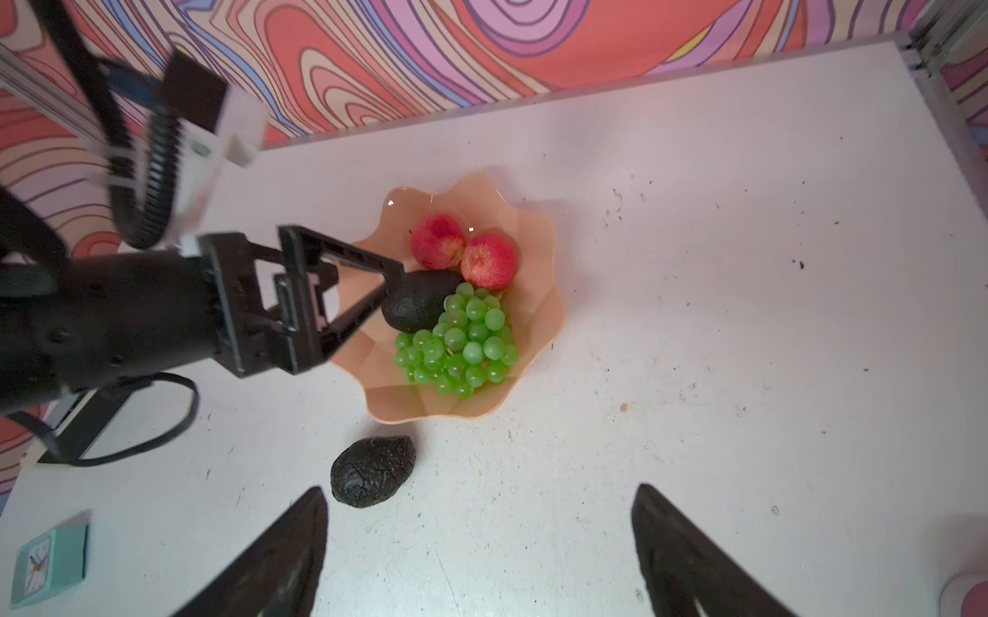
Direction to move the gripper sideways, toward the avocado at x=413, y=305: left.
With respect to the fingertips, the fruit bowl at x=399, y=401 shows up on the left side of the frame.
The fruit bowl at x=399, y=401 is the target; the vertical direction the avocado needs to travel in the image is down.
Sliding the red apple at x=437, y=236 over to the fruit bowl at x=399, y=401 would move it in the image in this vertical direction: down.
On the horizontal axis of the image, the gripper is positioned relative to the red apple on the right.
